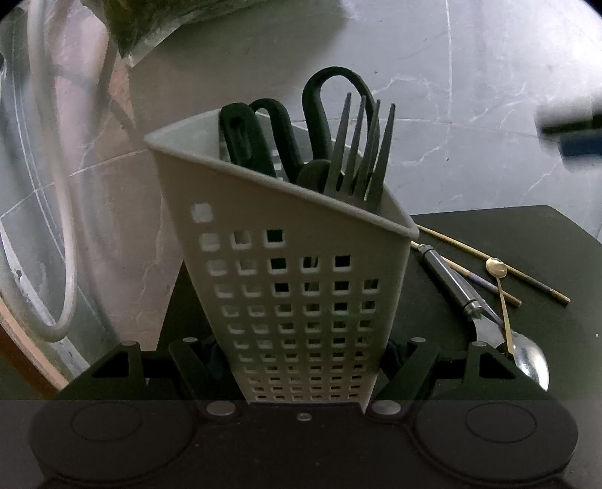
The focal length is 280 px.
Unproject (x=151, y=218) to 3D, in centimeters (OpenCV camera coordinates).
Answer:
(-19.7, -4.8, 32.8)

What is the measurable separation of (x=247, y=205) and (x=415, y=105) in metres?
0.33

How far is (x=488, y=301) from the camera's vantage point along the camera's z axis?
23.0 cm

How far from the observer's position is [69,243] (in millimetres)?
272

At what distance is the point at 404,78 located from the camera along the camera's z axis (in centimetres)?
27.8

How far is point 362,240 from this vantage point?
0.07m

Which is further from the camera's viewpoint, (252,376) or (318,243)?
(252,376)

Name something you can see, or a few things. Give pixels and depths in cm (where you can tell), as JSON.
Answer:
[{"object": "dark table", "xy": [508, 234], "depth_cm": 33.3}, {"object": "steel spoon", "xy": [455, 285], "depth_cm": 23.8}, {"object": "fork", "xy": [349, 168]}, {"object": "small gold spoon", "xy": [502, 296], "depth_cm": 22.5}, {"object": "dark spoon", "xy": [313, 173]}, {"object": "white hose", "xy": [64, 203], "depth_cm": 25.2}]

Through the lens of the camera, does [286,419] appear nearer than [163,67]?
Yes

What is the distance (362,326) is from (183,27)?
32.9 cm

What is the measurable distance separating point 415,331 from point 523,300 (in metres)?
0.14

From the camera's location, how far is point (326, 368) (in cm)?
10.3

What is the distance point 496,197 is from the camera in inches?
15.40

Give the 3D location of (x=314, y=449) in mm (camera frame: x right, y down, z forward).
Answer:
(2, 39, 47)

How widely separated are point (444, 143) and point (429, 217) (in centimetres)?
11.0

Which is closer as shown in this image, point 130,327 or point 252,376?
point 252,376

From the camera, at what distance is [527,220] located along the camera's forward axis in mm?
363

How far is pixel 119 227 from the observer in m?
0.33
